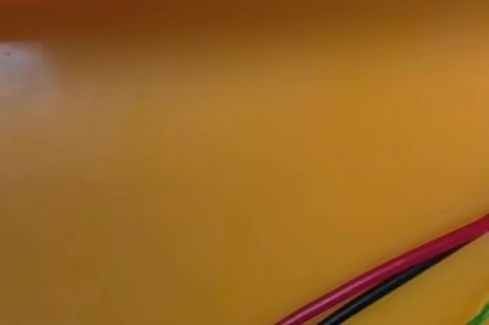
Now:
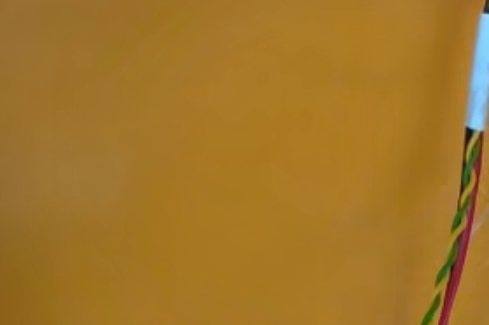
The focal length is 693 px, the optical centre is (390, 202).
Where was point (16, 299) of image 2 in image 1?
out of view
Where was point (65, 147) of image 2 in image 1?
out of view
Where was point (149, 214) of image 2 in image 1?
out of view
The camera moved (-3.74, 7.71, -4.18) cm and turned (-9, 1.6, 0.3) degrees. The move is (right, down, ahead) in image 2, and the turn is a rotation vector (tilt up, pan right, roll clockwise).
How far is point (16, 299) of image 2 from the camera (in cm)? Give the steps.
Same point in image 1: out of view, so can't triangulate
Estimated depth ≈ 17.5 cm
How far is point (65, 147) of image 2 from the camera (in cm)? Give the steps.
Same point in image 1: out of view, so can't triangulate
Estimated depth ≈ 16.0 cm
